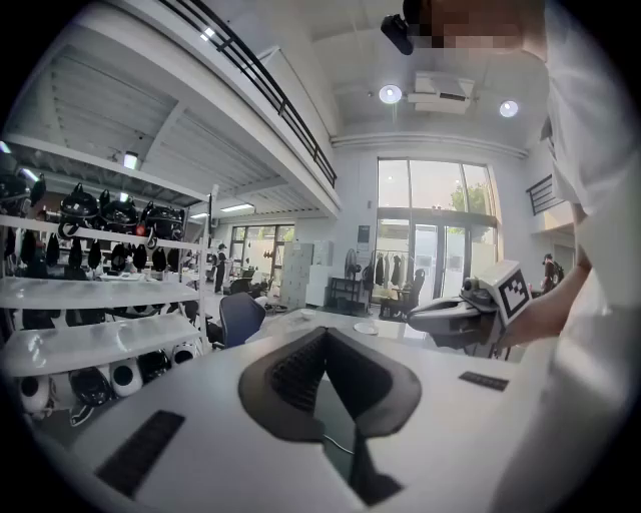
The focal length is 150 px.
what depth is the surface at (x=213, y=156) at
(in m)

1.91

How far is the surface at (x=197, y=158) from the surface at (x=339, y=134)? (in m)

4.09

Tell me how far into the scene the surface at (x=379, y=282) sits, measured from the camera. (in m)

3.75

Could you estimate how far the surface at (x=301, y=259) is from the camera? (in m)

4.10

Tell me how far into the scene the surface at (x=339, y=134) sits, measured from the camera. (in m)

4.07

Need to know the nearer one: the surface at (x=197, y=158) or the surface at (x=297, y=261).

surface at (x=197, y=158)

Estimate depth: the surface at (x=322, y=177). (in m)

2.81

